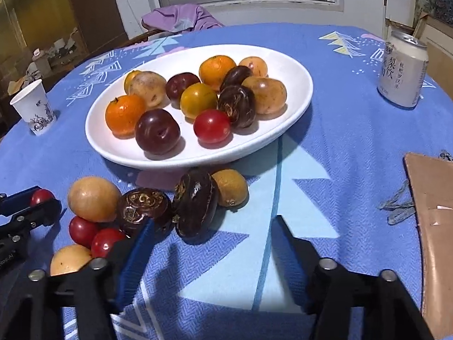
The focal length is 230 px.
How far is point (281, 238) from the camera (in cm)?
10.1
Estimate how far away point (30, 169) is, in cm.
24.5
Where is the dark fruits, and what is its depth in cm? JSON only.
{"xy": [194, 201], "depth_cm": 13.3}
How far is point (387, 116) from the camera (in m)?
0.204
